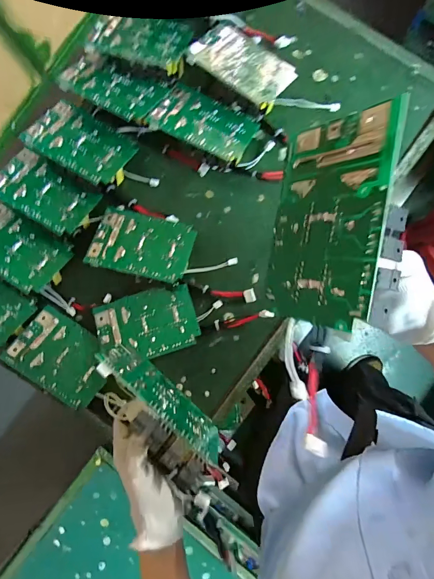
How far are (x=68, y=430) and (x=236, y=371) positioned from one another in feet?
4.630

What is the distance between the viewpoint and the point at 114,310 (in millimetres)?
593

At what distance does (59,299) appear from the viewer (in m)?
0.626

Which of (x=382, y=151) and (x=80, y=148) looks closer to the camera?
(x=382, y=151)

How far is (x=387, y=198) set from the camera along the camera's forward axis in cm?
23.7

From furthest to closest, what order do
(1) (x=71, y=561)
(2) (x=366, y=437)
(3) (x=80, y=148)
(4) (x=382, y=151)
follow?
(1) (x=71, y=561) > (3) (x=80, y=148) > (2) (x=366, y=437) > (4) (x=382, y=151)

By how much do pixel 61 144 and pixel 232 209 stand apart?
311mm

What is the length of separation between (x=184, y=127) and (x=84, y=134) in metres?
0.181

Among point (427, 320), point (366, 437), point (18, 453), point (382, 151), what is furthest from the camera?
point (18, 453)

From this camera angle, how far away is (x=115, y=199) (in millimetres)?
629

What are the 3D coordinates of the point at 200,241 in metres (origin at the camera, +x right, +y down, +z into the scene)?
(-0.030, -0.088, 0.641)

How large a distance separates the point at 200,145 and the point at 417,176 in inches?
39.44

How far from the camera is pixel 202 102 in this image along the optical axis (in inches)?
23.80

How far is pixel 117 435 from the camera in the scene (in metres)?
0.396

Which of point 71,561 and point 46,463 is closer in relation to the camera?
point 71,561

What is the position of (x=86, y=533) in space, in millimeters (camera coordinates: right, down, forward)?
(-326, 608, 874)

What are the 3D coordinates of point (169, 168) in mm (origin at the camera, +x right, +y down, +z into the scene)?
(-87, -219, 635)

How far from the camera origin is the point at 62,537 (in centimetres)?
88.1

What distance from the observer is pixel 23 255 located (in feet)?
1.963

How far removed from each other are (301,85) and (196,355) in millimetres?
528

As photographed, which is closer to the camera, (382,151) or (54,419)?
(382,151)

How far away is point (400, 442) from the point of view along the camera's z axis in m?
0.403

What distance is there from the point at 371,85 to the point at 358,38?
0.274 ft
